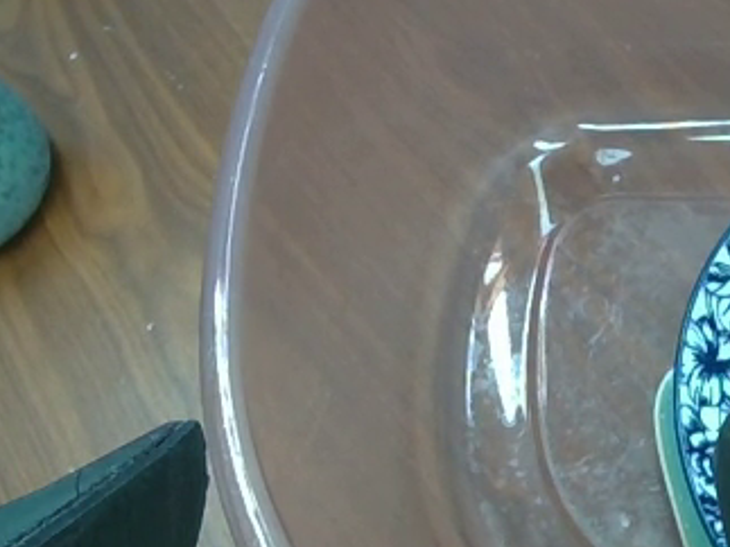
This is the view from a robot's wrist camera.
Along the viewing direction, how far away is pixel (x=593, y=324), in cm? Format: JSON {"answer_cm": 38.2}
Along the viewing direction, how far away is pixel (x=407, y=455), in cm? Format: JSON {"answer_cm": 38.5}
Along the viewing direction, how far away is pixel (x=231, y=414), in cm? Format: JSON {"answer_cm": 23.9}
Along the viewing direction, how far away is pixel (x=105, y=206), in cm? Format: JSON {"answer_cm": 50.6}
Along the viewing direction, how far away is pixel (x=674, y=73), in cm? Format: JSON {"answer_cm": 42.6}
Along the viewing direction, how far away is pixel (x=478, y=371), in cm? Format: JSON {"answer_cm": 39.2}
